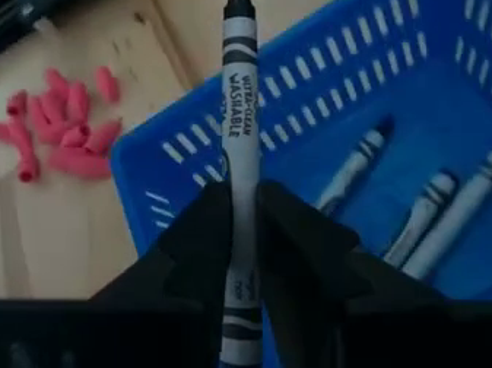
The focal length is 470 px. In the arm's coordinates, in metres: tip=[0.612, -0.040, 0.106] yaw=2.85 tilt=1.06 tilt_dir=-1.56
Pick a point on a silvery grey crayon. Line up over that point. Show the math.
Silvery grey crayon: at (485, 181)
Where the gripper would land: (251, 205)
Error right in the image ≈ 0.056 m
Error up in the image ≈ 0.035 m
Image right, in the arm's axes = (cos(yaw), sin(yaw)) = (cos(2.85), sin(2.85)) = (-0.958, 0.287)
Image up, in the arm's axes = (-sin(yaw), cos(yaw)) = (-0.287, -0.958)
Move = error right * image right + error up * image up = 0.056 * (-0.958, 0.287) + 0.035 * (-0.287, -0.958) = (-0.064, -0.017) m
Target = tip + move = (0.612, -0.040) + (-0.064, -0.017) = (0.548, -0.057) m
Distance to move = sqrt((-0.064)^2 + (-0.017)^2) = 0.066 m
Lined up before moving (within 0.02 m)? 0.066 >= 0.02, so no
